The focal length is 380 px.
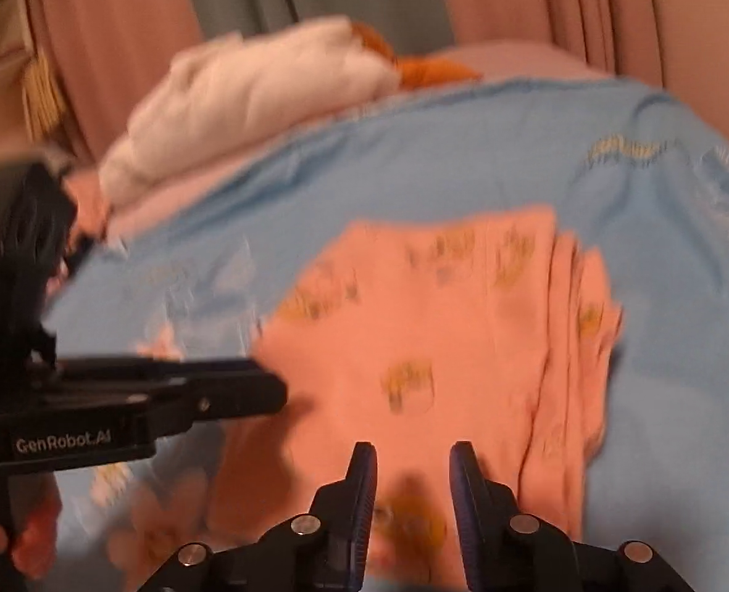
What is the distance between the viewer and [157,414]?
0.111 m

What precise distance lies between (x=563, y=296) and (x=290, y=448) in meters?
0.163

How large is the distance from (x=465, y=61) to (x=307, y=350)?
99.0 cm

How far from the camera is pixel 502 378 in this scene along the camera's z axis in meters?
0.159

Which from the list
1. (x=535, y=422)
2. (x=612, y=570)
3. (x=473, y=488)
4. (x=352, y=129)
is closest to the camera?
(x=612, y=570)

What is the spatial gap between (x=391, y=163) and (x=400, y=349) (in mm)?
329

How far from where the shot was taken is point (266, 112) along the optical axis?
541 millimetres

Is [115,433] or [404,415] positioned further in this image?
[404,415]

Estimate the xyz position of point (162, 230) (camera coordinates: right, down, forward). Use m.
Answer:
(-0.351, -0.124, 0.581)

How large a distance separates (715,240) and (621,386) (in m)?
0.193

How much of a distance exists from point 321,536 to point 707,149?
54.7 centimetres

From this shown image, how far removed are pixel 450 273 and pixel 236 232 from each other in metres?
0.374

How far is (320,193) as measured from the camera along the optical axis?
1.593 feet

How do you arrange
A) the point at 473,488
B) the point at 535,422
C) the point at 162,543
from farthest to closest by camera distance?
the point at 162,543
the point at 535,422
the point at 473,488

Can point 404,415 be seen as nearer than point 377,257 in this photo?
Yes

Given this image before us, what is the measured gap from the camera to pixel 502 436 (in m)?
0.140

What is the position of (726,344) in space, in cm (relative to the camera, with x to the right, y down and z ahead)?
(21.8, 1.9, 14.8)

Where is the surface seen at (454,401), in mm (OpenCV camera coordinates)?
(41, 48, 164)

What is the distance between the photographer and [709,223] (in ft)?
0.744

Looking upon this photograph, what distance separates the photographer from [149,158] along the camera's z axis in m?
0.599

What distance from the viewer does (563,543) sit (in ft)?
0.193

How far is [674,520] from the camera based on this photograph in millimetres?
97

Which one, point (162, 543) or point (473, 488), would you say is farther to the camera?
point (162, 543)
